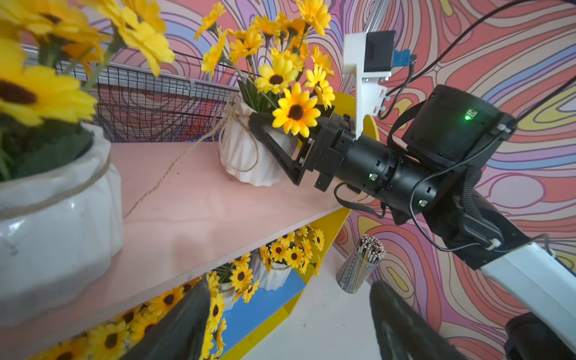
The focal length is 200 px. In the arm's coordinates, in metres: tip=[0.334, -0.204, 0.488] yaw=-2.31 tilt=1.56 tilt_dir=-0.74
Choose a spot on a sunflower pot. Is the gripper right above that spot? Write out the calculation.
Sunflower pot: pixel (61, 206)
Spot straight below the gripper: below the picture
Offset right in the picture: about -0.115 m
Offset up in the picture: about 0.019 m
Picture right, in the arm's axes = (cos(yaw), sin(yaw)) = (cos(-2.31), sin(-2.31)) = (-0.674, -0.739)
Picture up, in the arm's axes = (-sin(yaw), cos(yaw)) = (0.739, -0.674)
Move = offset right * picture right + offset up * picture up = -0.115 * (-0.674, -0.739) + 0.019 * (0.739, -0.674) = (0.092, 0.072) m
New position = tip + move = (0.334, -0.204) + (0.092, 0.072) = (0.426, -0.132) m
Length of the move = sqrt(0.092^2 + 0.072^2) = 0.117 m
Lined up (within 0.02 m)? 0.117 >= 0.02, so no
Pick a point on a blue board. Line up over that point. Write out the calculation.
Blue board: pixel (249, 315)
Spot straight below the gripper: below the picture
Offset right in the picture: about 0.026 m
Offset up in the picture: about 0.171 m
Picture right, in the arm's axes = (cos(yaw), sin(yaw)) = (cos(-2.31), sin(-2.31)) = (-0.674, -0.739)
Picture up, in the arm's axes = (-sin(yaw), cos(yaw)) = (0.739, -0.674)
Move = offset right * picture right + offset up * picture up = 0.026 * (-0.674, -0.739) + 0.171 * (0.739, -0.674) = (0.109, -0.134) m
New position = tip + move = (0.334, -0.204) + (0.109, -0.134) = (0.443, -0.338) m
Length of the move = sqrt(0.109^2 + (-0.134)^2) = 0.173 m
Lined up to begin with (within 0.02 m)? 0.173 >= 0.02, so no
